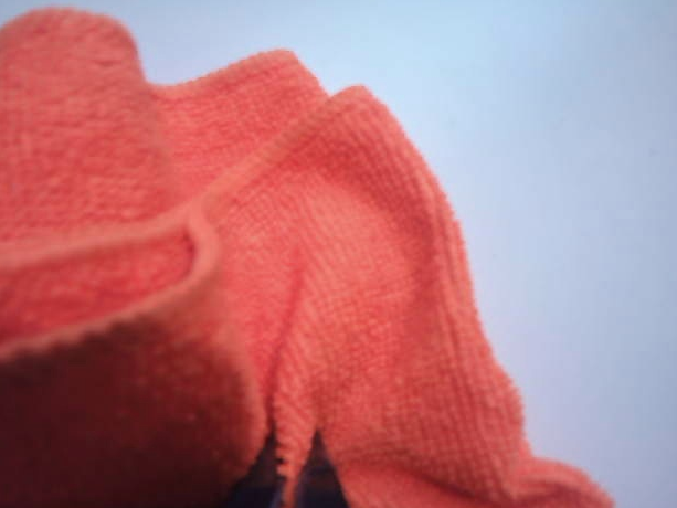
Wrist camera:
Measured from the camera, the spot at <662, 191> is 151 mm away.
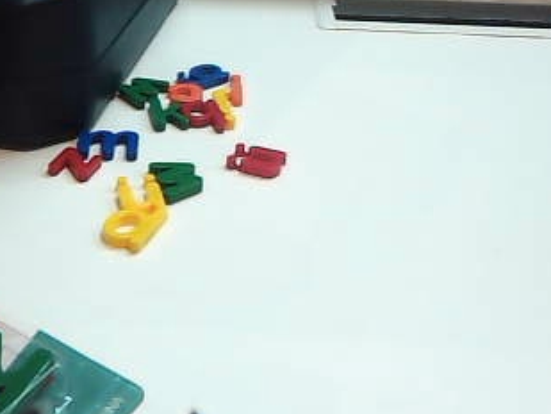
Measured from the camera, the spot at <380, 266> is 373 mm away.
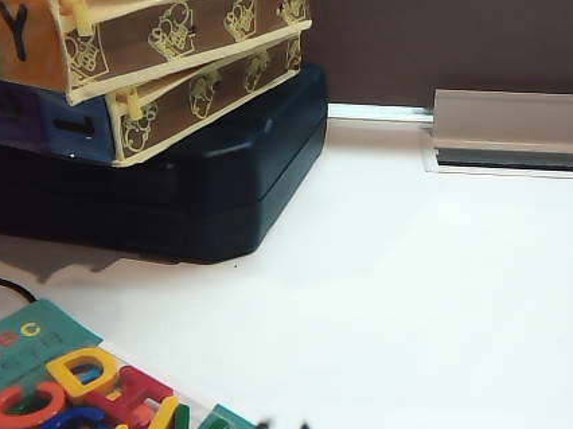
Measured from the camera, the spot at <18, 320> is 339 mm away.
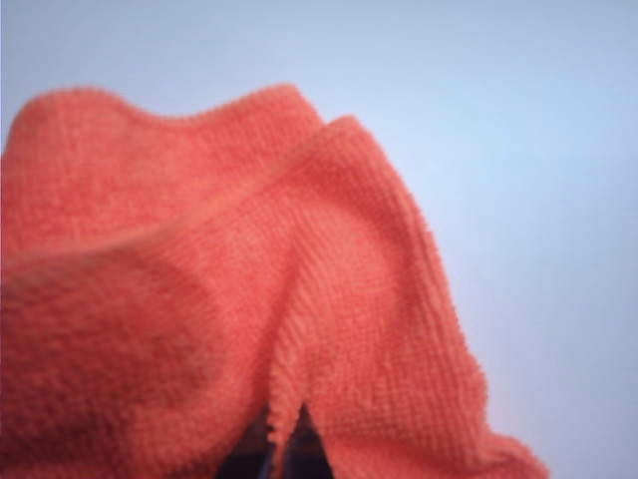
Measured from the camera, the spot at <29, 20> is 143 mm away.
